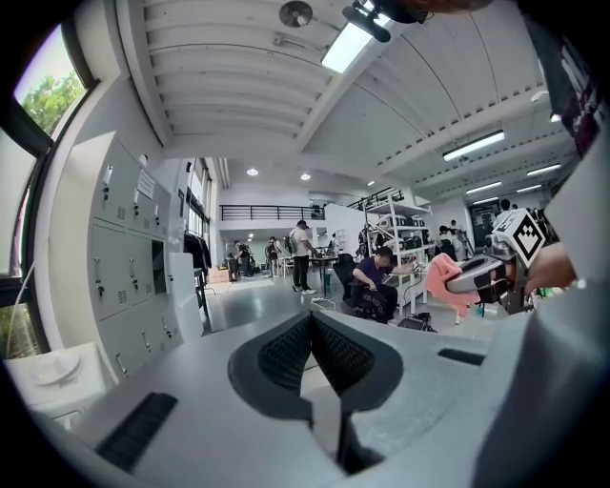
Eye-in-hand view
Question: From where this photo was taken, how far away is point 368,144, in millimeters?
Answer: The camera is separated from point 368,144 by 2075 millimeters.

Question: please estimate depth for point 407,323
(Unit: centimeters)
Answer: The camera is separated from point 407,323 by 147.0 centimeters.

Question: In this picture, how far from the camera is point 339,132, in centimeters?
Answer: Point 339,132 is at a depth of 182.0 centimeters.

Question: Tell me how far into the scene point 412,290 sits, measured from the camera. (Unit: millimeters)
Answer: The range from the camera to point 412,290 is 1900 millimeters.

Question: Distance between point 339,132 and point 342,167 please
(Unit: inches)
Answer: Taking depth into account, point 339,132 and point 342,167 are 26.2 inches apart.

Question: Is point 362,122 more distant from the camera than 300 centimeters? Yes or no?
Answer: no

